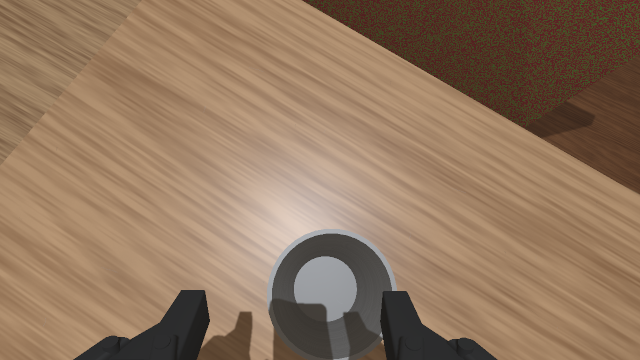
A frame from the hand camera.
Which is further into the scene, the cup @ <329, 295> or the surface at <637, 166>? the surface at <637, 166>
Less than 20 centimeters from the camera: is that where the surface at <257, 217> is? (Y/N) N
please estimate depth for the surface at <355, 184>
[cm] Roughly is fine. about 33 centimeters
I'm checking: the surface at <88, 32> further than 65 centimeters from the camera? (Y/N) N
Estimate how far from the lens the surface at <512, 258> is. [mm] about 325 millimeters
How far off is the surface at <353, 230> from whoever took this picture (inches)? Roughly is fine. about 13 inches
